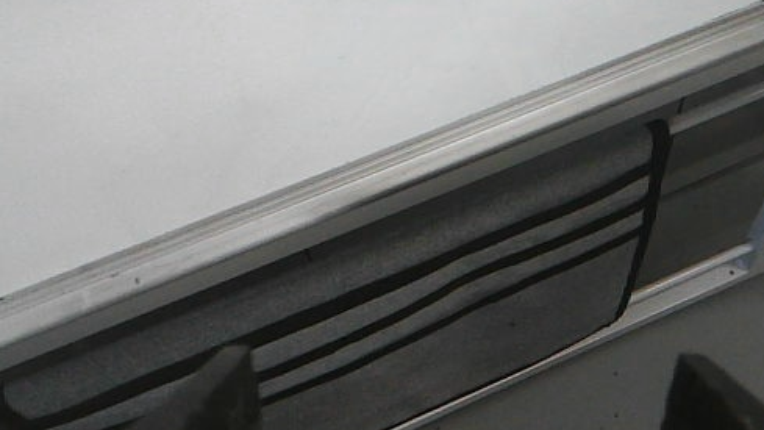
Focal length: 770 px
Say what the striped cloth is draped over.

A metal rail

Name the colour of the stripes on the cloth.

Black

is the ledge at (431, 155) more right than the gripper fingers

no

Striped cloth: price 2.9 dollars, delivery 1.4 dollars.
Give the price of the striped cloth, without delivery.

2.9 dollars

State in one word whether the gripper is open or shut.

Open

